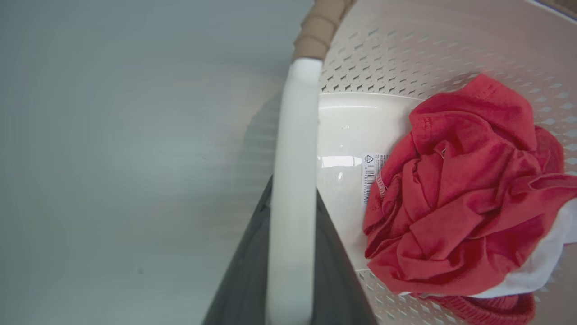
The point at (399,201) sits 18.0 cm from the camera.
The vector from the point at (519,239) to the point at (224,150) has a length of 22.8 cm.
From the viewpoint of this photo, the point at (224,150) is 19.5 cm away.
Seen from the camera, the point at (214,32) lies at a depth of 18.8 cm.
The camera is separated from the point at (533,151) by 15.3 cm.
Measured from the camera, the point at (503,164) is 14.9 cm away.
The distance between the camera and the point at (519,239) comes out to 13.9 cm.
